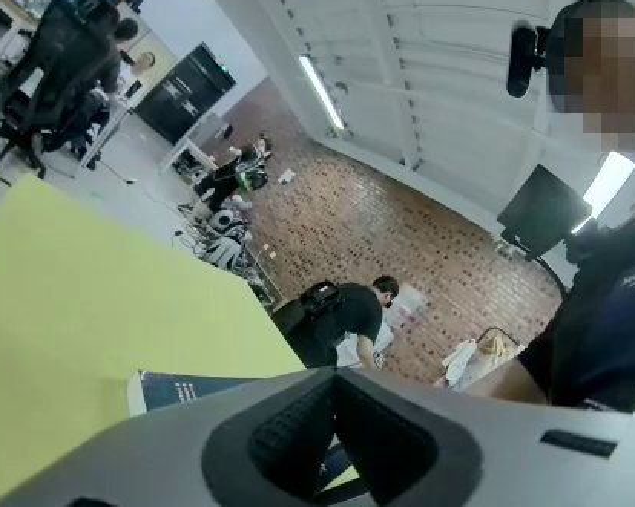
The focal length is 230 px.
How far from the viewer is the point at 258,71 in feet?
20.085

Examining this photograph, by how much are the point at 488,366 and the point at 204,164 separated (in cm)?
495.6

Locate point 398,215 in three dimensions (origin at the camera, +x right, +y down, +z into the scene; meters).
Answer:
(1.081, -0.518, 2.975)

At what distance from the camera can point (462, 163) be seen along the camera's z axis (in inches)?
97.09

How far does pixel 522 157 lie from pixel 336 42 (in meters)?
2.500

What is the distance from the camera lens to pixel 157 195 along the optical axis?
274.7 centimetres

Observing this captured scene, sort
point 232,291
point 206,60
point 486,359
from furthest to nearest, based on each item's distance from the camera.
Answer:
point 206,60, point 486,359, point 232,291

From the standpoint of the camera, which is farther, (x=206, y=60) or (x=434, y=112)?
(x=206, y=60)

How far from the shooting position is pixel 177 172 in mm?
4632

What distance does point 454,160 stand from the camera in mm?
2546

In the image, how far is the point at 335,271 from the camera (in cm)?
307.0

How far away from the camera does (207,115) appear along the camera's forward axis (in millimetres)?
6480

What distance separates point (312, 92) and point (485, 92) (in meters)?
2.968

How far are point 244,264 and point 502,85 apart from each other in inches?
135.80

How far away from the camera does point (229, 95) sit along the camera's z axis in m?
6.299

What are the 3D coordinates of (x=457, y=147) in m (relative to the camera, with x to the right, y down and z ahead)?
(1.660, -1.269, 2.337)

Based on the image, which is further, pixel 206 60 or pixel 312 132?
pixel 206 60

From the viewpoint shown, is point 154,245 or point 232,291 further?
point 232,291

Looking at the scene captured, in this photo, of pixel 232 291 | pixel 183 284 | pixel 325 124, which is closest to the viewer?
pixel 183 284

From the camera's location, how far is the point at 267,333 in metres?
0.577

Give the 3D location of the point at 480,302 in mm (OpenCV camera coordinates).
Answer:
(1726, 527, 2102)

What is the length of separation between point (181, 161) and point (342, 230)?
455.2 cm

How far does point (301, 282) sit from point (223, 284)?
264.4 cm
